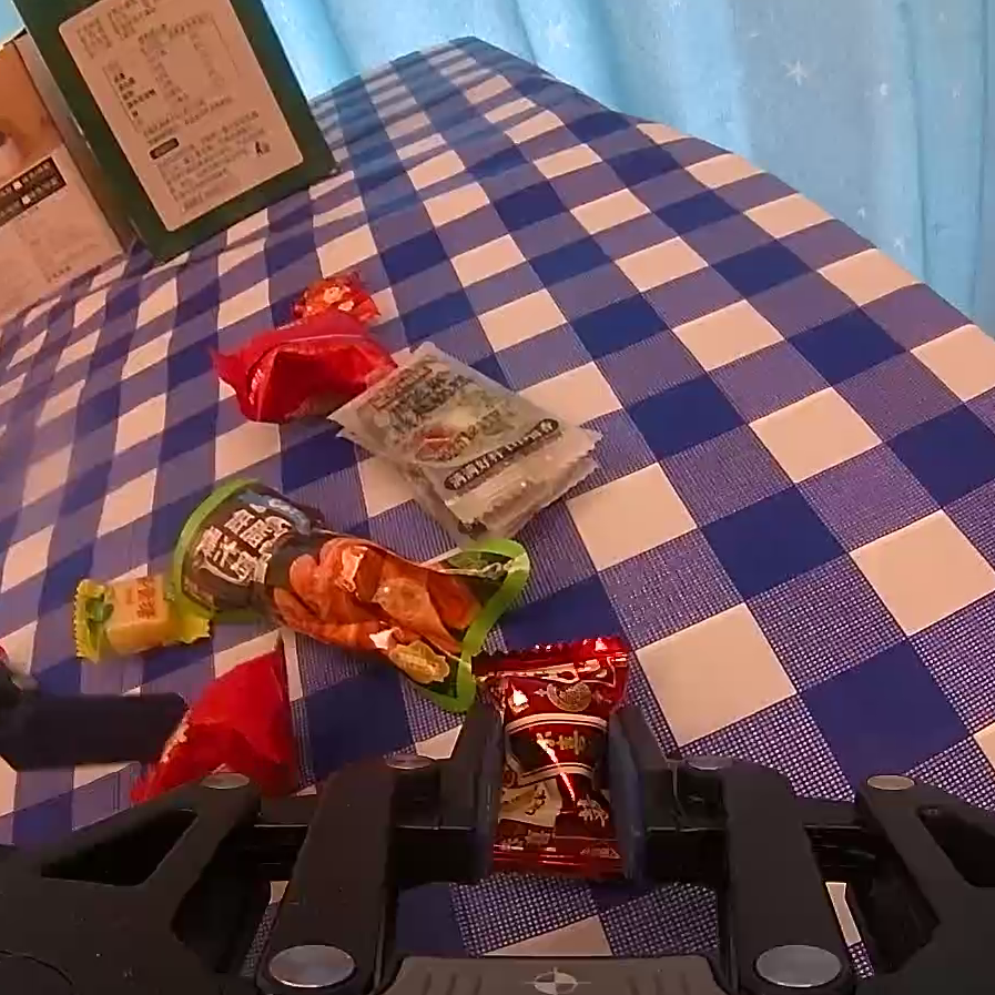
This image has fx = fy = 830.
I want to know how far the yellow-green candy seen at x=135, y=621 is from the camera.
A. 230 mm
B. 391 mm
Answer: A
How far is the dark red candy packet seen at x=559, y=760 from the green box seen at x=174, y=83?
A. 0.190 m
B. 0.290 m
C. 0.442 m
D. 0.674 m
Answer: C
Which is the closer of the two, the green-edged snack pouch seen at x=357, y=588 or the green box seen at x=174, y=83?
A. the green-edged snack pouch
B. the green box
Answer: A
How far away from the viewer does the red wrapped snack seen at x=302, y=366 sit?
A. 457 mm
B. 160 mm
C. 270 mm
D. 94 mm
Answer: C
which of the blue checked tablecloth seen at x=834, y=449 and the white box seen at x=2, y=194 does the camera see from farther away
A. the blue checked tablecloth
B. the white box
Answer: B
